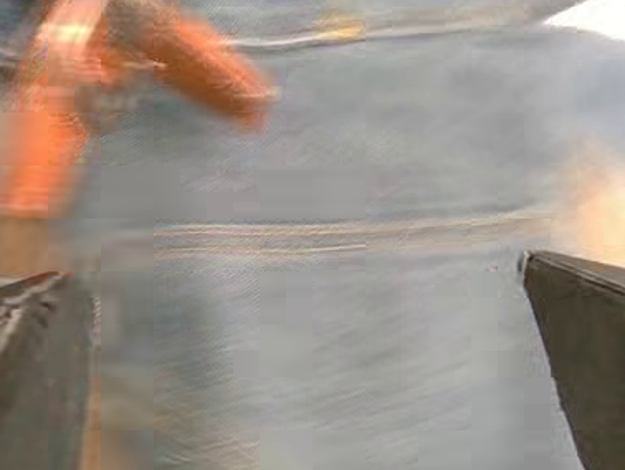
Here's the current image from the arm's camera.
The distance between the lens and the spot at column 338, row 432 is 19.5 centimetres.
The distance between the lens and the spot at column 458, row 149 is 27.2 centimetres.
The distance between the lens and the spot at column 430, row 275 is 23.8 centimetres.
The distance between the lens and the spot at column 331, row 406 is 19.8 centimetres.
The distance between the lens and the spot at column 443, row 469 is 20.9 centimetres.
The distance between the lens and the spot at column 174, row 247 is 18.7 centimetres.
